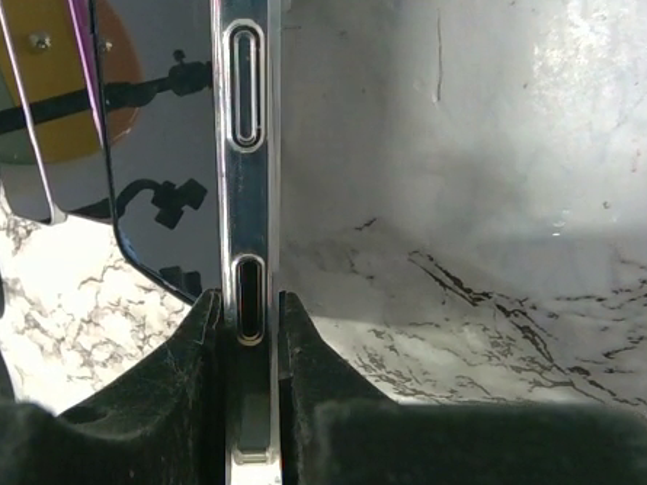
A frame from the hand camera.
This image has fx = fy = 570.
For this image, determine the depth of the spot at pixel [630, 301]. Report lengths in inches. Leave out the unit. 4.7
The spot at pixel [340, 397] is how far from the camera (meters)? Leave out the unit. 0.079
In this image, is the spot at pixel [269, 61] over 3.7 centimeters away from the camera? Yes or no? yes
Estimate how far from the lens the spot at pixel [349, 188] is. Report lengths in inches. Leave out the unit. 6.2
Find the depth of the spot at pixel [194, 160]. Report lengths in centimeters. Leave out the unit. 18.6
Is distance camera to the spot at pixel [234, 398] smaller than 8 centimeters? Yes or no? no
